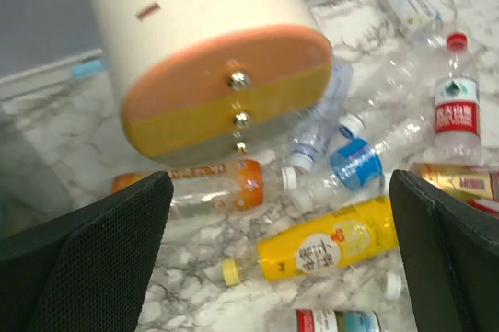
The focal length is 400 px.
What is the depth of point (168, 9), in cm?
34.2
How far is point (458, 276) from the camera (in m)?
0.090
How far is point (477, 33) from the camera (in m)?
0.707
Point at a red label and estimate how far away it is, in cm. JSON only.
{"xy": [457, 115], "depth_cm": 55.5}
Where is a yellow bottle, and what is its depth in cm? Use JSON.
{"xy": [342, 237], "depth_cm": 45.9}
